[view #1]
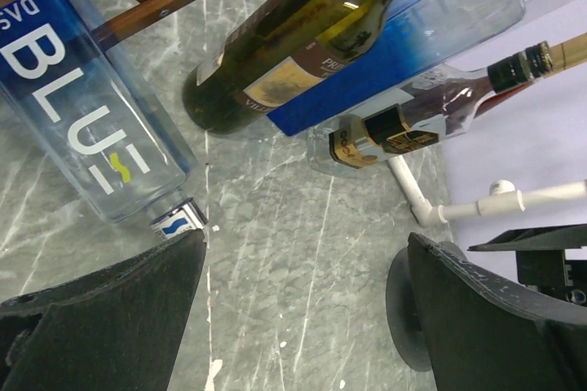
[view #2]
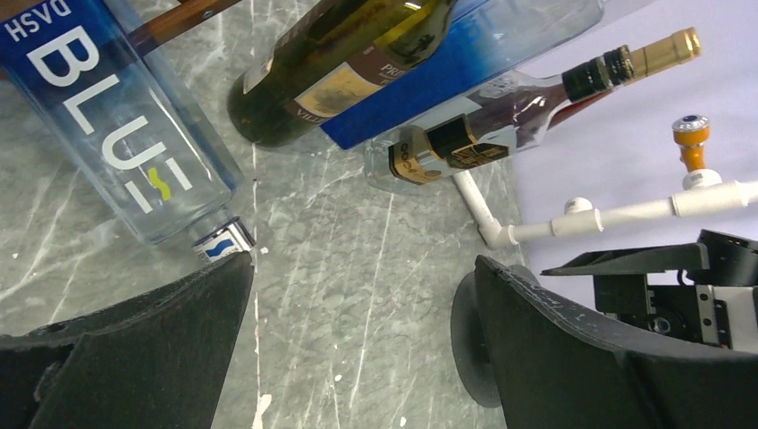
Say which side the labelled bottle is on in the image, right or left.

left

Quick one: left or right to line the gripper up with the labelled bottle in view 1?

left

